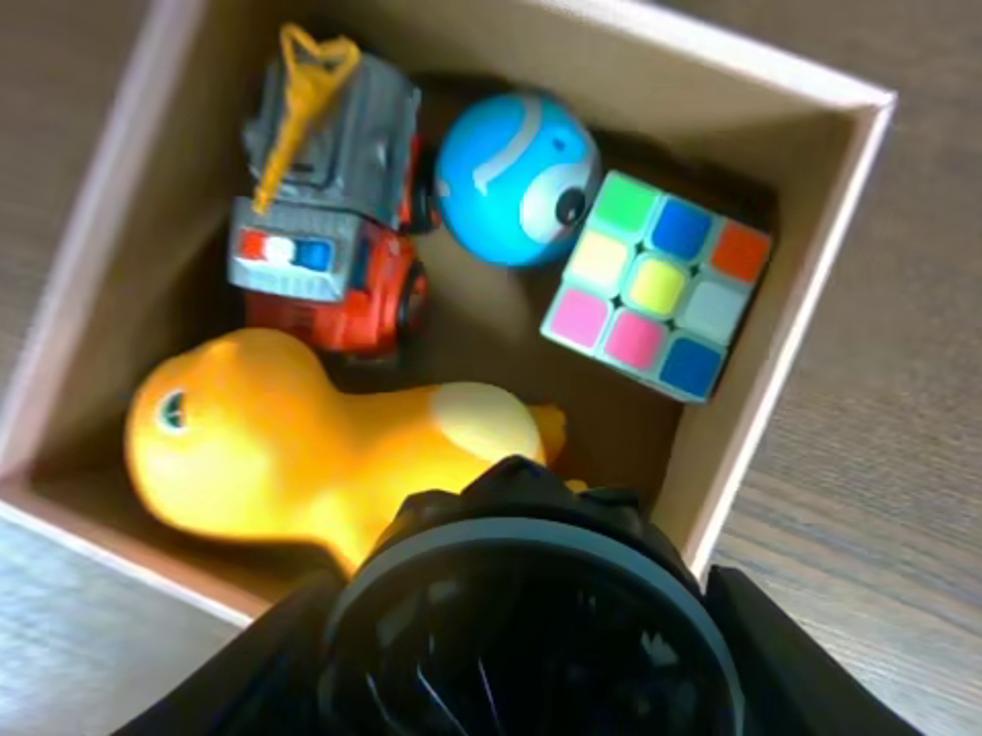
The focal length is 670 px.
Viewing this photo on a small screen that starts at the top and scrolls down, which of the smooth blue ball or the orange toy comes into view last? the orange toy
If the wrist turned the camera toward the pastel-faced puzzle cube at (667, 258), would it be turning right or left? right
Suppose someone mistakenly exchanged the positions of the smooth blue ball and the pastel-faced puzzle cube at (667, 258). Would the smooth blue ball end up on the right or left of the pastel-faced puzzle cube at (667, 258) from this camera's view? right
Compared with the left side of the image, does the right side show less or more of the orange toy? less
After rotating this photo by 360 degrees, is the orange toy to the left or right of the smooth blue ball? left
